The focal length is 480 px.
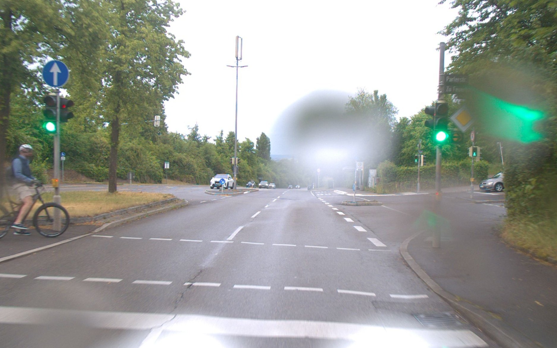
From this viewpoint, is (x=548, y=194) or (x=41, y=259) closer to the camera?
(x=41, y=259)

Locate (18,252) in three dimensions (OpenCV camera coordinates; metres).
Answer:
(-5.00, 1.43, 9.26)

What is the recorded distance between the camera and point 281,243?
11200 millimetres

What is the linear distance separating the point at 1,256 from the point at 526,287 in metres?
8.51

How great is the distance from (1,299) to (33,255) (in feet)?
9.87

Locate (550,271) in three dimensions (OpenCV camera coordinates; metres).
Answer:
(4.41, 1.50, 7.77)

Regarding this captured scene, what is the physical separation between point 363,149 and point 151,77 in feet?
130

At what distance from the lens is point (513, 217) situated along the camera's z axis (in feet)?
38.6

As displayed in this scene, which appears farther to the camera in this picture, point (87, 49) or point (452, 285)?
point (87, 49)

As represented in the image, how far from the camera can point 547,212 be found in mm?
9759

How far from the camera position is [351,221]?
58.6ft

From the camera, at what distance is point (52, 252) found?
9.31 meters

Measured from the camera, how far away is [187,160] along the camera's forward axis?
7554cm

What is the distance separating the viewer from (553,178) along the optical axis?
1006cm

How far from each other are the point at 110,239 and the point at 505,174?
9.61 metres

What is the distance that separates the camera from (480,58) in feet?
46.1

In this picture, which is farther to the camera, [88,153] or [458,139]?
[88,153]

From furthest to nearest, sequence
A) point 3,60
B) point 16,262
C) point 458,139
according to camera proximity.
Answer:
point 458,139 > point 3,60 > point 16,262

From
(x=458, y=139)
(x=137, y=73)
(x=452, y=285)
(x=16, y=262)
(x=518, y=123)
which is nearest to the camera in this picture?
(x=452, y=285)

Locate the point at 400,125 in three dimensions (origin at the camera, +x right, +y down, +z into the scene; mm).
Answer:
(14354, -5483, 56298)

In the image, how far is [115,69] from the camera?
17995 millimetres

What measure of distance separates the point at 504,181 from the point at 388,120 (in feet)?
155

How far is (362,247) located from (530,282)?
14.9 feet
